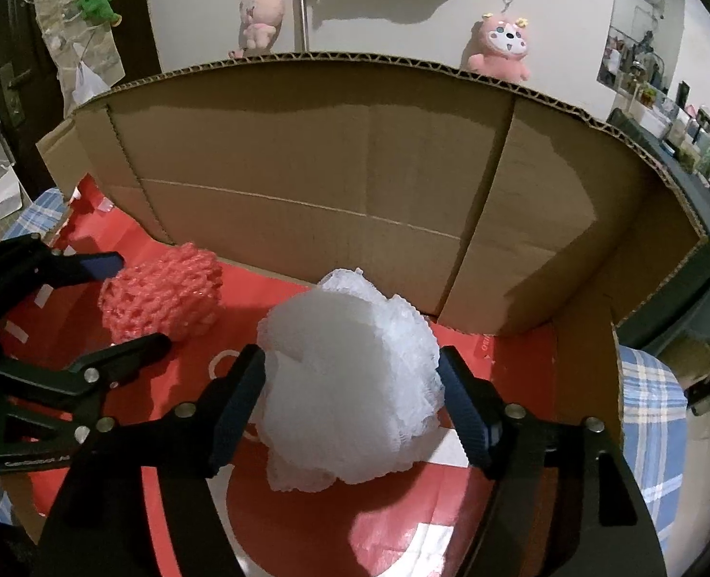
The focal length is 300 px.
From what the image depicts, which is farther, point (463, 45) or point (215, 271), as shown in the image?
point (463, 45)

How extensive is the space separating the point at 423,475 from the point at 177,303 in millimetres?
158

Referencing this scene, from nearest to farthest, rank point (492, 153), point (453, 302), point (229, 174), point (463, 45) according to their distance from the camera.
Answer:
point (492, 153) → point (229, 174) → point (453, 302) → point (463, 45)

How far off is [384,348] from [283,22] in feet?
3.640

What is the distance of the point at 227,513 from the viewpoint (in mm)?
112

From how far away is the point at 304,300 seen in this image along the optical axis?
0.121 m

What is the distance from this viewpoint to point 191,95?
0.322ft

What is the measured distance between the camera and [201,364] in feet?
0.525

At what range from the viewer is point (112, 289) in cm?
12.3

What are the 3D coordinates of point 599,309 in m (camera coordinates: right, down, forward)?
(0.112, 0.011, 0.102)

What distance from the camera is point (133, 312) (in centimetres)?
12.6

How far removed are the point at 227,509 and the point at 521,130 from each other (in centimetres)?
21.0

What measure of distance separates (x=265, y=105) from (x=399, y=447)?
13.8 centimetres

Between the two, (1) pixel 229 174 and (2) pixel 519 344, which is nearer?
(1) pixel 229 174

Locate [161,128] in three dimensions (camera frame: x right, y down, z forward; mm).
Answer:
(-103, -84, 117)

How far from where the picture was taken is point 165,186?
155 millimetres

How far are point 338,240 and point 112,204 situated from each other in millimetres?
211

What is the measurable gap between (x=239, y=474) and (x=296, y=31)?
3.707 feet

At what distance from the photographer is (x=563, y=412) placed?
0.108m

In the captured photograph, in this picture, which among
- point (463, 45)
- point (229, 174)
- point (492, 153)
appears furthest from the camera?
point (463, 45)

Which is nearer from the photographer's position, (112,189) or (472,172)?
(472,172)

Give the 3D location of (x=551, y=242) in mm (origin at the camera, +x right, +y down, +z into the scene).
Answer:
(84, -18, 105)

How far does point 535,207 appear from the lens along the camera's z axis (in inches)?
3.80
